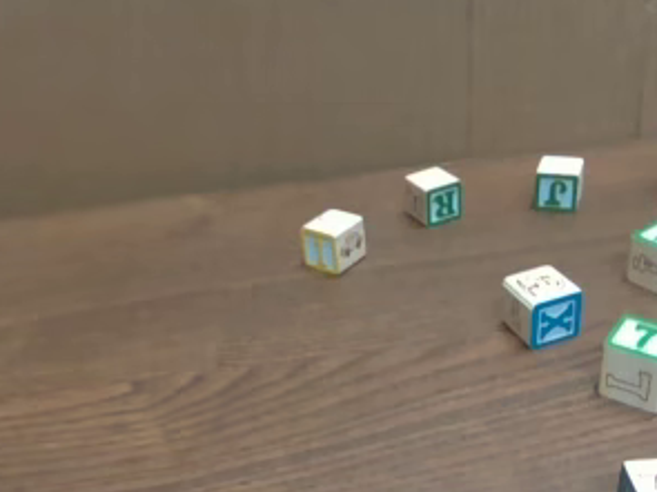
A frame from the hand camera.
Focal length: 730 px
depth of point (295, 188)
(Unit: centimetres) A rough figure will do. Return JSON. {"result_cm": 61}
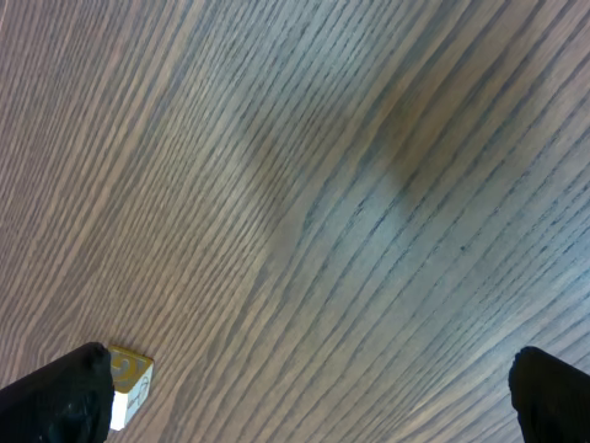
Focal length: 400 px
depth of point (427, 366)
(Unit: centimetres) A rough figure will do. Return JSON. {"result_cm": 22}
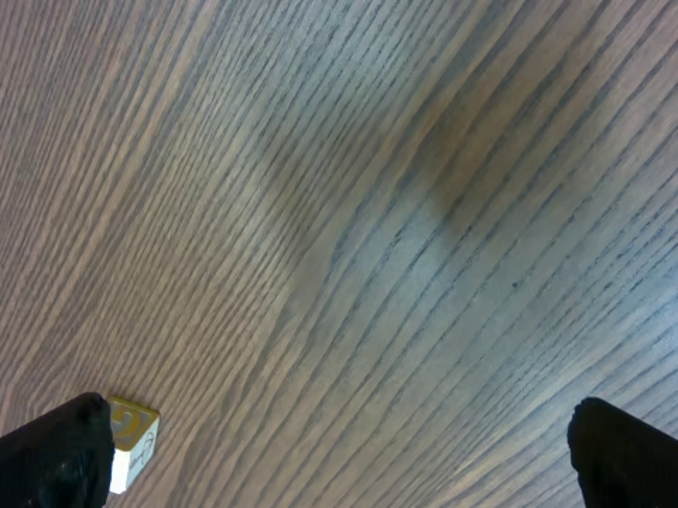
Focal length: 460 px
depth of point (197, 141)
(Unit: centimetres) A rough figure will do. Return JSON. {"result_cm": 20}
